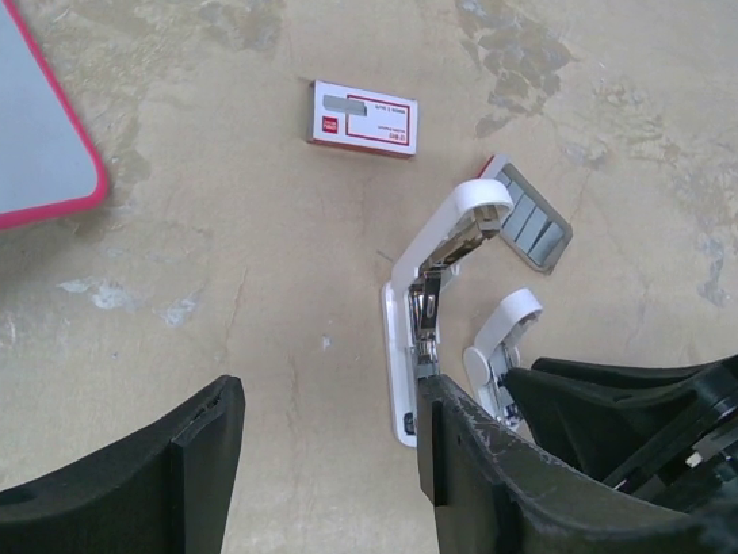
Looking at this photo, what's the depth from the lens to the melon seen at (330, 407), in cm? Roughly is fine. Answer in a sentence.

I can't see the melon here.

